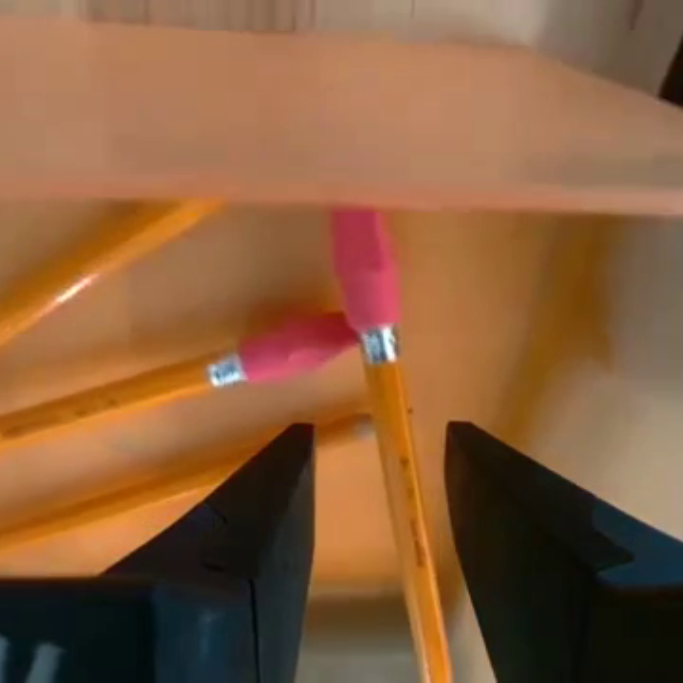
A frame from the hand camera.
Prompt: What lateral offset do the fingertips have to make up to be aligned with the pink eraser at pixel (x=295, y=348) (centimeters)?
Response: Left by 1.8 cm

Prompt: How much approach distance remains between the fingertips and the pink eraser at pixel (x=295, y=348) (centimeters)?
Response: 2.3 cm

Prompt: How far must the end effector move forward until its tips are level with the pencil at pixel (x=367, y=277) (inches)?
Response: 0.6 in

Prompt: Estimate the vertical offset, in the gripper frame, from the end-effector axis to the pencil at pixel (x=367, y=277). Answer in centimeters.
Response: Up by 2.7 cm

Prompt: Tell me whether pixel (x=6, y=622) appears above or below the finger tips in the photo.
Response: Below

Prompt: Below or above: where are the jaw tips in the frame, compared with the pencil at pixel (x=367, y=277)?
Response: Below

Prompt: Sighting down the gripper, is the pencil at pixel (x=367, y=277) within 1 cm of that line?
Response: Nope

